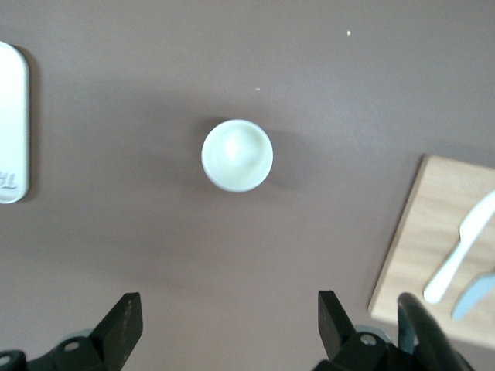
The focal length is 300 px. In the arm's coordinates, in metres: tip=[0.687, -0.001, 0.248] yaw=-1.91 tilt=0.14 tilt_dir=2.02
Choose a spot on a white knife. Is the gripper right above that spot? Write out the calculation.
White knife: at (478, 216)
Where the gripper would land: (257, 191)
Error right in the picture ≈ 0.283 m
Error up in the picture ≈ -0.025 m
Picture right, in the arm's axes = (cos(yaw), sin(yaw)) = (cos(-1.91), sin(-1.91)) = (-0.333, -0.943)
Picture up, in the arm's axes = (-sin(yaw), cos(yaw)) = (0.943, -0.333)
Move = error right · picture right + error up · picture up = 0.283 · (-0.333, -0.943) + (-0.025) · (0.943, -0.333) = (-0.118, -0.259) m
New position = tip + move = (0.687, -0.001) + (-0.118, -0.259) = (0.569, -0.260) m
Distance to move = √((-0.118)² + (-0.259)²) = 0.285 m
Lined up (within 0.02 m)? 0.285 ≥ 0.02, so no
